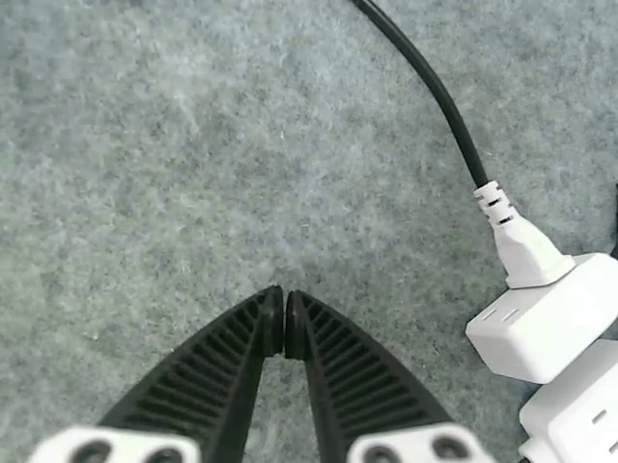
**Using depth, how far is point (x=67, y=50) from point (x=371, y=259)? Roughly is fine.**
124 mm

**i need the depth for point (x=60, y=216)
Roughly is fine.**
137 mm

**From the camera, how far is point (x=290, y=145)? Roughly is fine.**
155 mm

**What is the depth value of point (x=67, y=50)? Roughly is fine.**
142 mm

